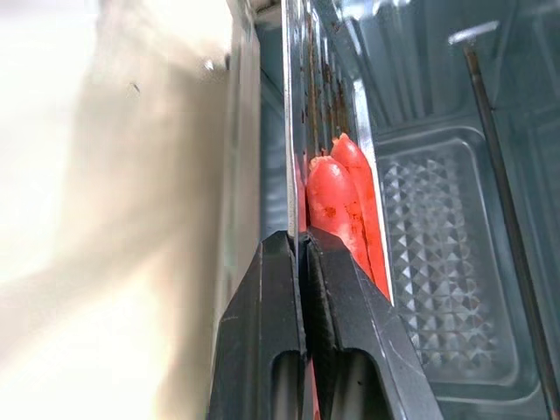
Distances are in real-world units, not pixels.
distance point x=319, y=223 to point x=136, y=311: 11 cm.
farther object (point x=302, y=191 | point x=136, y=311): Point x=136, y=311.
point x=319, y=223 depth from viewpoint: 10 cm.
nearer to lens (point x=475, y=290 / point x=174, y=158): Point x=174, y=158.
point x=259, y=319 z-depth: 6 cm.
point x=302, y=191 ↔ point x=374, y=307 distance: 5 cm.
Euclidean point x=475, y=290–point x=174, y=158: 23 cm.
